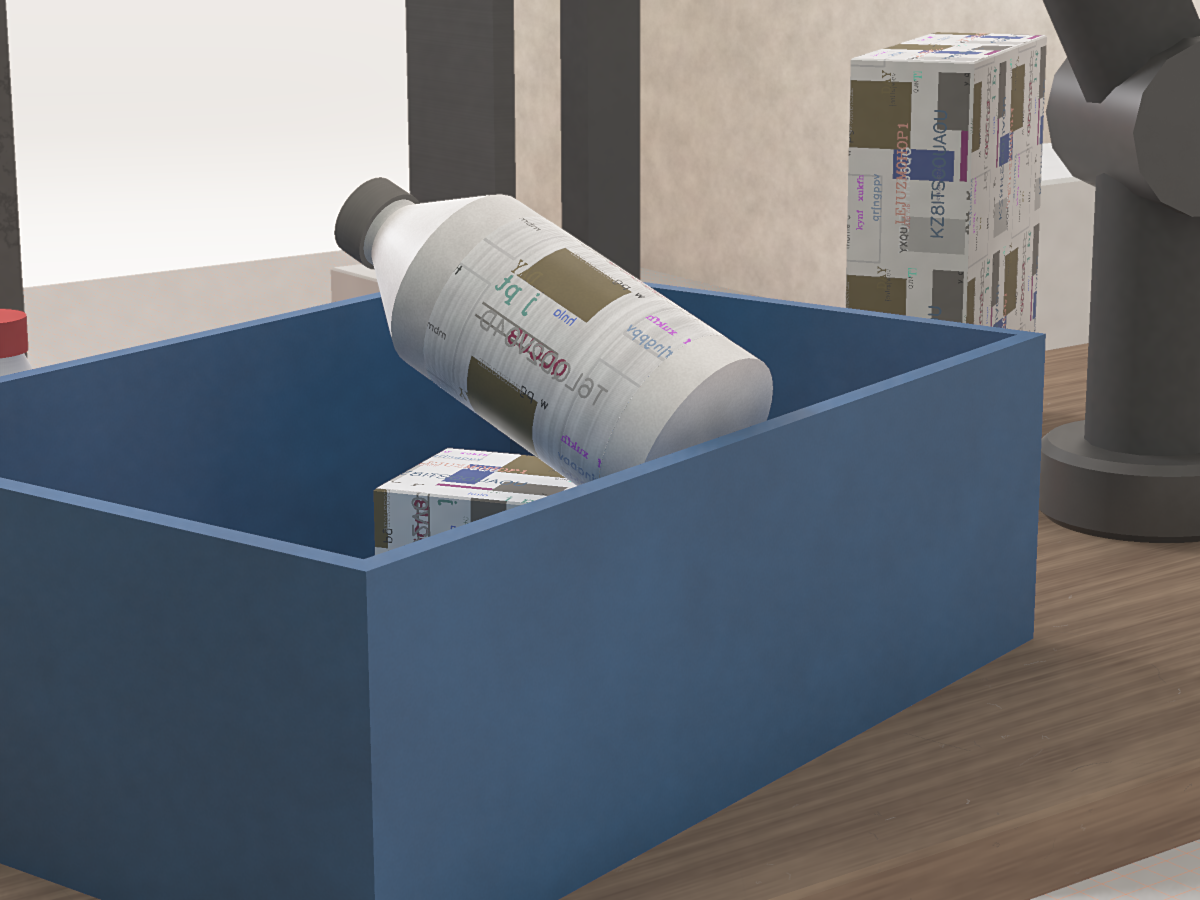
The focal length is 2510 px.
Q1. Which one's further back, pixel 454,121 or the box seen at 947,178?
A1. pixel 454,121

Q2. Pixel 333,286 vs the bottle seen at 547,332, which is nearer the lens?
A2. bottle seen at 547,332

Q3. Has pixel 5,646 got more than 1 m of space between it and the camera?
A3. no

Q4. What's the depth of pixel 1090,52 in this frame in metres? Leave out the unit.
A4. 1.07

